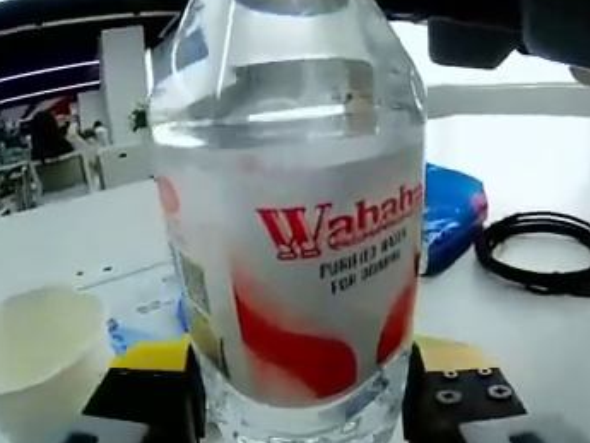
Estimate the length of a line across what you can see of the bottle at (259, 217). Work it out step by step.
Real span ~ 5.4 cm
Endpoints: (166, 217), (419, 217)
Apparent span = 419 - 166 = 253 px
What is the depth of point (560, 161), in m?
0.501
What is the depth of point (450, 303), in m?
0.206
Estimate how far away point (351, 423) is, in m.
0.078
